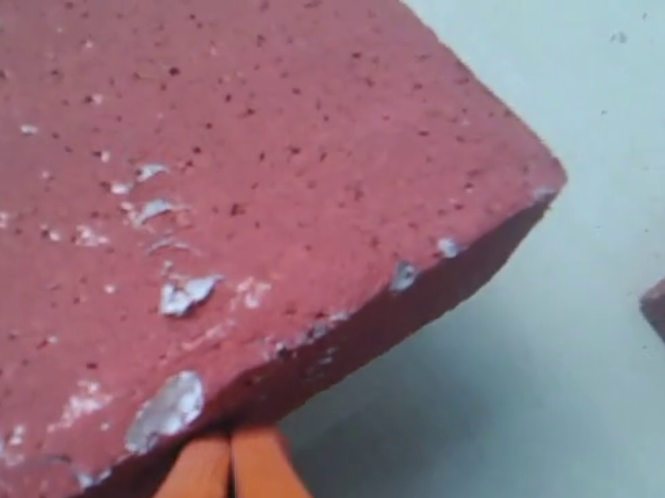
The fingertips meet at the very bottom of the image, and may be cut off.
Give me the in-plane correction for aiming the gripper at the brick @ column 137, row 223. Left 17 mm and up 43 mm.
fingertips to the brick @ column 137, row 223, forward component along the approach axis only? Around 13 mm.
